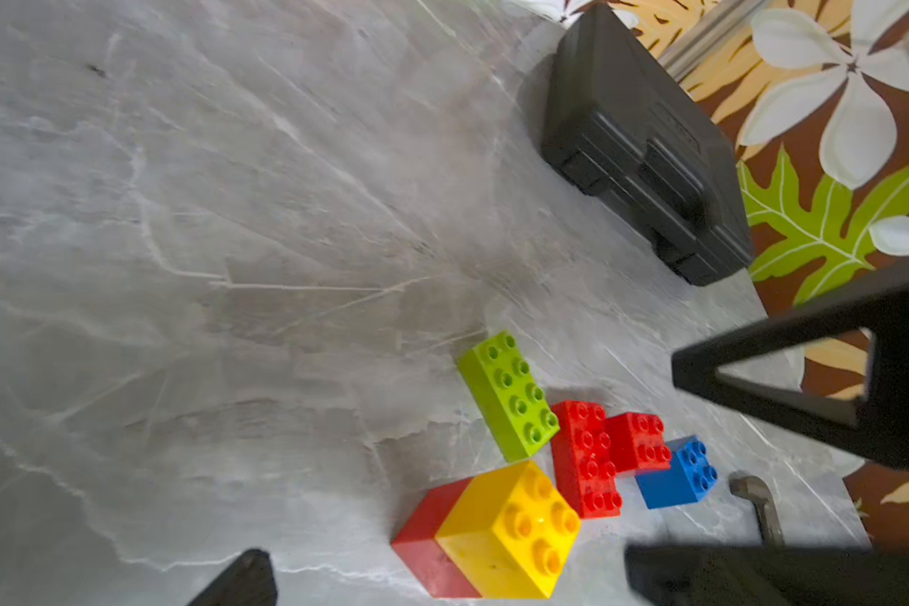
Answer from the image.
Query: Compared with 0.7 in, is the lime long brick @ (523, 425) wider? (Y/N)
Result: Y.
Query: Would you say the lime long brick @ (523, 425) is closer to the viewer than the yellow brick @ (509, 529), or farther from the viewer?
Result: Farther.
